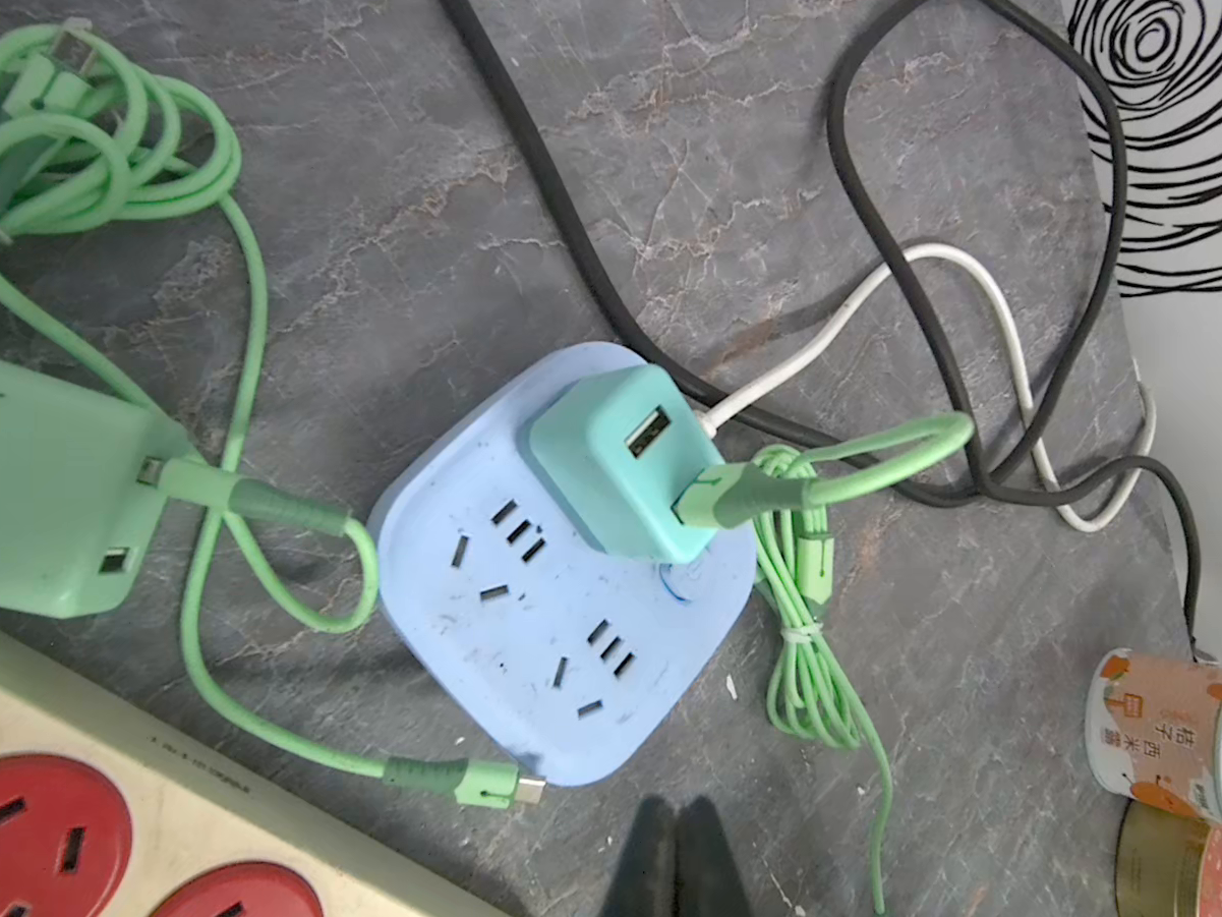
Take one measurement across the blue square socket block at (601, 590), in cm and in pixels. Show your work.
True span: about 9.9 cm
Opposite edges: (456, 424), (686, 688)
Span in pixels = sqrt((686 - 456)^2 + (688 - 424)^2) = 350 px
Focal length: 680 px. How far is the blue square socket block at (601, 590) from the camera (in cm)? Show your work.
Distance = focal length * true span / span in pixels = 680 * 9.9 / 350 = 19.2 cm
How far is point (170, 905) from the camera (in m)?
0.14
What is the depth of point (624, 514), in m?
0.15
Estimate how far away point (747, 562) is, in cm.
22.1
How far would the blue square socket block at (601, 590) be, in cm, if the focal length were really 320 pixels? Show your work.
Distance = focal length * true span / span in pixels = 320 * 9.9 / 350 = 9.1 cm
